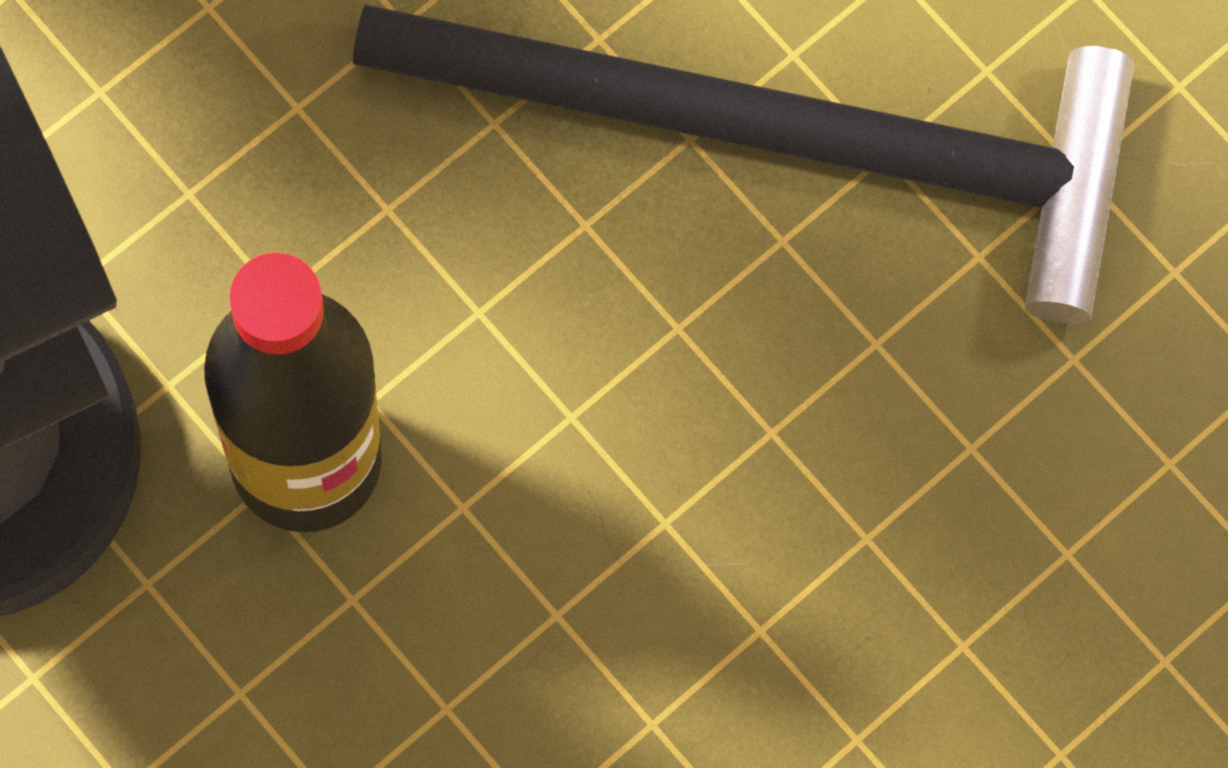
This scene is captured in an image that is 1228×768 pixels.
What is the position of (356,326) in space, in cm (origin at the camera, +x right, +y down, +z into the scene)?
(-9.1, -2.0, 114.4)

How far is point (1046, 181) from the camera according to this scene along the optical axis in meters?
1.298

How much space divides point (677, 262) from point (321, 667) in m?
0.217

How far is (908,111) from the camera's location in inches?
52.29

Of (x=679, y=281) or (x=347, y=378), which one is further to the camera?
(x=679, y=281)

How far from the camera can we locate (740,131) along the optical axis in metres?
1.301

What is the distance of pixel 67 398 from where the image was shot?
1.089 metres

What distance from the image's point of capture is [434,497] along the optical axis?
1.278m

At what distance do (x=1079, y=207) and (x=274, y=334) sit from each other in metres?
0.386

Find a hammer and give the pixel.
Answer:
(814, 130)

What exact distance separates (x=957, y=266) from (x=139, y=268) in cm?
33.0

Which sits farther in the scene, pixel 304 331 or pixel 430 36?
pixel 430 36

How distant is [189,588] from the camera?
1264 millimetres

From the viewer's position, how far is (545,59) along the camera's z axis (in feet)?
4.262

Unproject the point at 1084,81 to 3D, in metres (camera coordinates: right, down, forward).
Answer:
(0.190, -0.122, 1.309)

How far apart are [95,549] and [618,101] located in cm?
27.4

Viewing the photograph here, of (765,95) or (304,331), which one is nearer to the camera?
(304,331)

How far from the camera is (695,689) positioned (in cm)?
126.4
